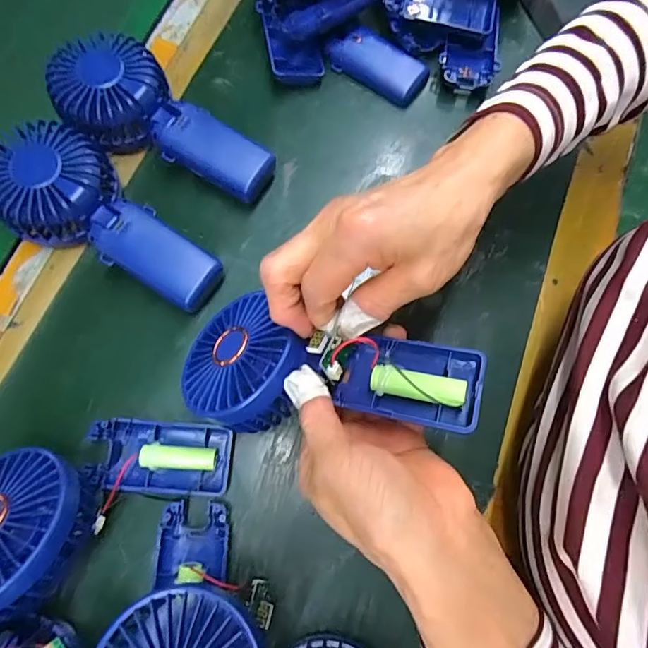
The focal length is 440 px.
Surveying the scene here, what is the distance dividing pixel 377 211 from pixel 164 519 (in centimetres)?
22.9

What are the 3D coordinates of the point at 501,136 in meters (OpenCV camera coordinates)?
(0.087, -0.092, 0.218)

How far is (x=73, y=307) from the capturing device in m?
0.323

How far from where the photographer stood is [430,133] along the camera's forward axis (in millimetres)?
376

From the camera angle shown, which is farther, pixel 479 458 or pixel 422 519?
pixel 479 458

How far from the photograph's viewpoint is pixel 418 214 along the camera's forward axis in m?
0.200

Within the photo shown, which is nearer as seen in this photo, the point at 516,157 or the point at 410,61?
the point at 516,157

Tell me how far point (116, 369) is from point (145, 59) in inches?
9.40

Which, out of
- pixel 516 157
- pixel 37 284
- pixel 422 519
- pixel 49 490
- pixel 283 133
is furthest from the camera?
pixel 283 133

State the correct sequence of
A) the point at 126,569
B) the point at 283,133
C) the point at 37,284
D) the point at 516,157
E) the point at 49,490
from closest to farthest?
the point at 516,157 < the point at 49,490 < the point at 126,569 < the point at 37,284 < the point at 283,133

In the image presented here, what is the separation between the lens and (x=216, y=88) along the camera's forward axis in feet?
1.240

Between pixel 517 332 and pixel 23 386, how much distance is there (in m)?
0.357

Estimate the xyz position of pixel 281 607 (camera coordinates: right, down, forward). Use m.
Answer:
(-0.027, 0.178, 0.278)

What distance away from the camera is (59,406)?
304 mm

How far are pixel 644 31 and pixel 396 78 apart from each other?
0.640 ft

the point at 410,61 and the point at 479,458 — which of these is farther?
the point at 410,61

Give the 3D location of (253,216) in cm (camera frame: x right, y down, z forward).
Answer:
(-5.6, -8.6, 35.5)

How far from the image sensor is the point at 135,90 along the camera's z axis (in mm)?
327

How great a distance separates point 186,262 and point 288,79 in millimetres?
191

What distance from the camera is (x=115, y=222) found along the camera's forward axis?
31.2 cm

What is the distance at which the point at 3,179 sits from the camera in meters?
0.300

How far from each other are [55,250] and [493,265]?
336mm

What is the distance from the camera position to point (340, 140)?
37.3 cm
